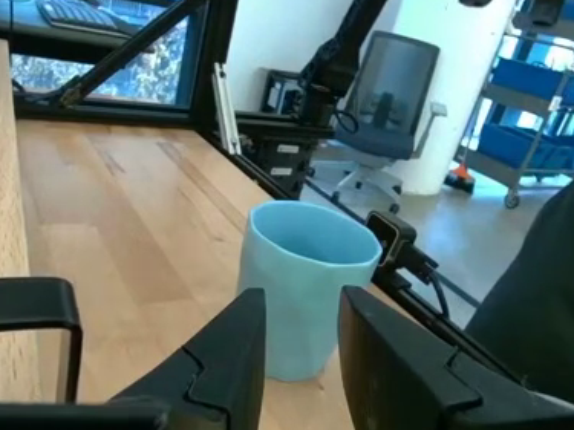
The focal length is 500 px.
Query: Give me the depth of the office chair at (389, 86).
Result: about 116.6 inches
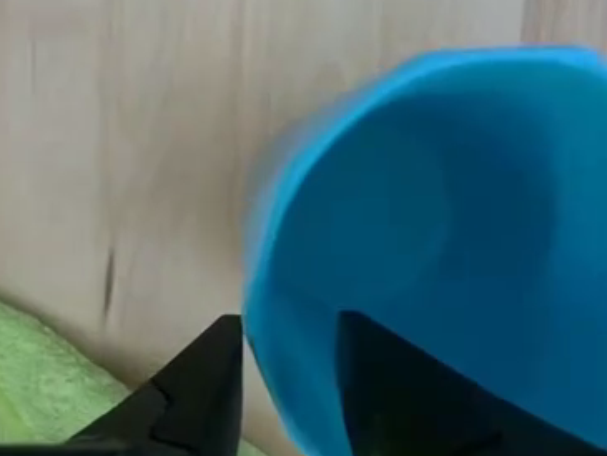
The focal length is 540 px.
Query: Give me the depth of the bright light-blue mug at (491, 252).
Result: about 6.1 inches
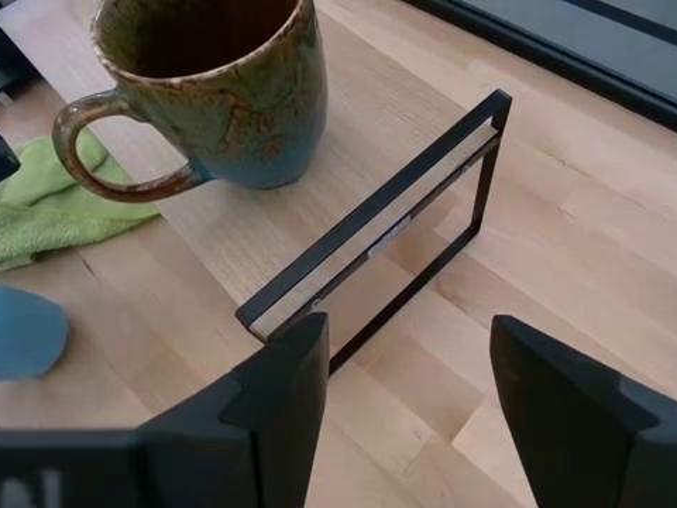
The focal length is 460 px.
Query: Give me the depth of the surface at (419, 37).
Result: about 21.5 inches
